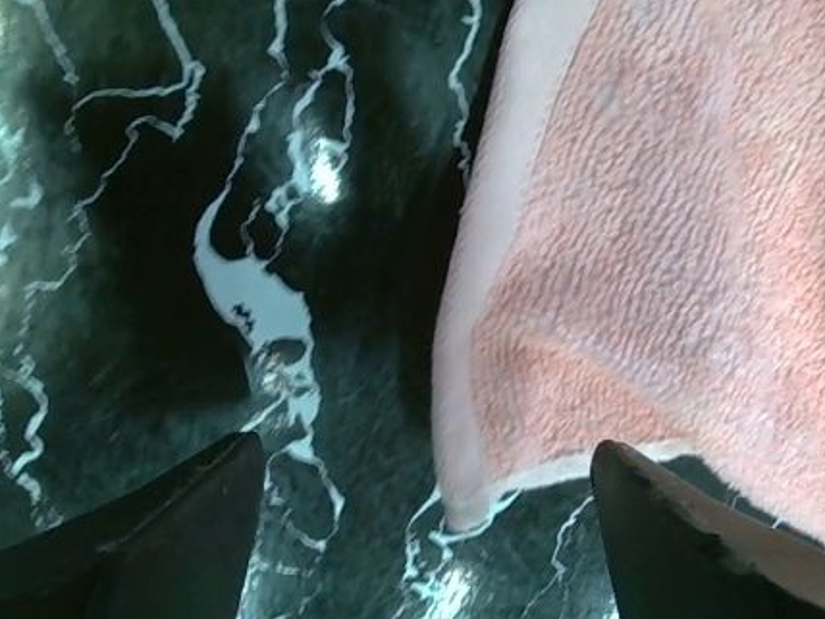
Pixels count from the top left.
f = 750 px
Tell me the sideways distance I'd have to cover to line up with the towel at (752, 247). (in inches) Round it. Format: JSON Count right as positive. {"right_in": 3}
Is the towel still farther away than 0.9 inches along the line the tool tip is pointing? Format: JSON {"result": true}
